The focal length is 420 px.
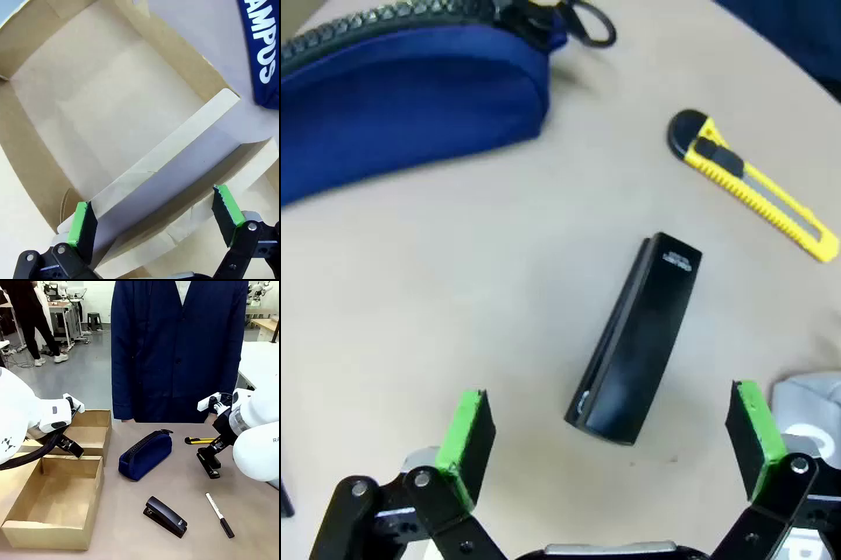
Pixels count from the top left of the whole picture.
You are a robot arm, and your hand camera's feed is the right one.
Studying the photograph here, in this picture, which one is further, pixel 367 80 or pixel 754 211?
pixel 754 211

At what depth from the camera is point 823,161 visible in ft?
0.887

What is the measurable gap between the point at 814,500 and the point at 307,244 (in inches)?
11.31

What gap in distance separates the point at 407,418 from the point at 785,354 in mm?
244

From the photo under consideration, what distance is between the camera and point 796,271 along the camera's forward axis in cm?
25.8

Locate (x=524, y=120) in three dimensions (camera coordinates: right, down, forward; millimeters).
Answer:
(-21, -90, 228)

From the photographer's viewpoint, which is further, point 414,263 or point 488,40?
point 414,263

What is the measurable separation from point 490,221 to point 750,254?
16.6cm

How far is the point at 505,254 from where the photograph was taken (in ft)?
0.812

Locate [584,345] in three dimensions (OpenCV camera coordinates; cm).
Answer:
(1.4, 3.8, 24.5)

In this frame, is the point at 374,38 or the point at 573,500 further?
the point at 573,500

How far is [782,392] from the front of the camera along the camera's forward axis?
0.247m

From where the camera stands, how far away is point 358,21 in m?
0.163

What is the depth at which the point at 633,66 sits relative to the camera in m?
0.268

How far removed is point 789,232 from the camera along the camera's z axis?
255 millimetres

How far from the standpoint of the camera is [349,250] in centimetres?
24.2

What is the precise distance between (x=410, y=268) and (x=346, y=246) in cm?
4.7
